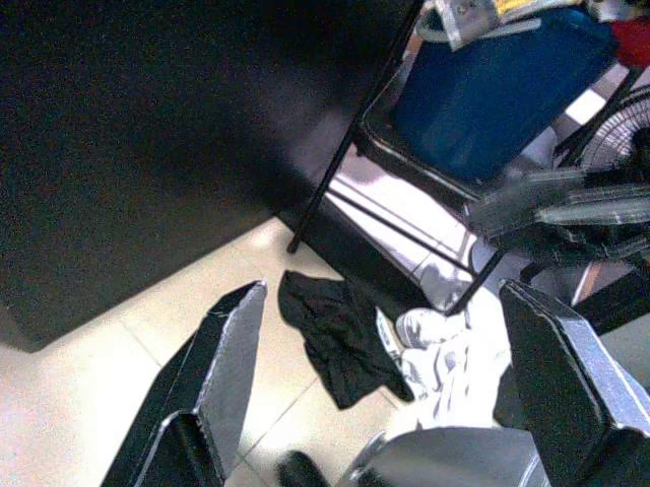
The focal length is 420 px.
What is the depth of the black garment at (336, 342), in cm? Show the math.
Actual size ≈ 16.3 cm
Endpoints: (309, 359), (375, 320)
Size in the image = sqrt((375 - 309)^2 + (359 - 320)^2) = 77 px
Depth = focal length * actual size / size in the image = 420 * 16.3 / 77 = 88.9 cm
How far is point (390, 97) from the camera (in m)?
0.710
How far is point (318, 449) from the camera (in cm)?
73.1
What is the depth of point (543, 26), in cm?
49.3
